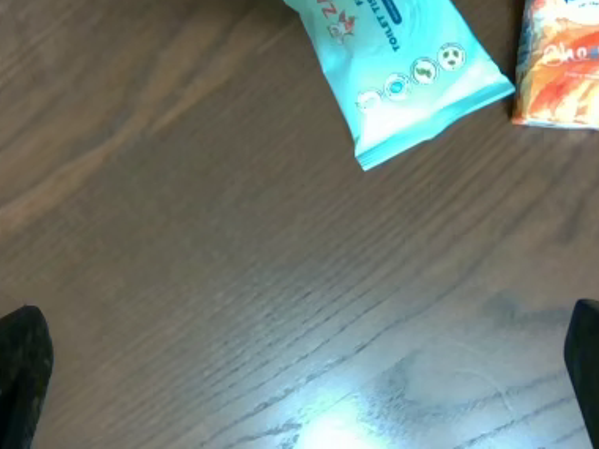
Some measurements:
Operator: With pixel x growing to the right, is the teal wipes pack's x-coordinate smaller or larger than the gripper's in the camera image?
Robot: larger
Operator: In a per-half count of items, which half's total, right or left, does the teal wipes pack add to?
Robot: right
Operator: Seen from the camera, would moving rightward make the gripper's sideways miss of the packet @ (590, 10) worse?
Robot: no
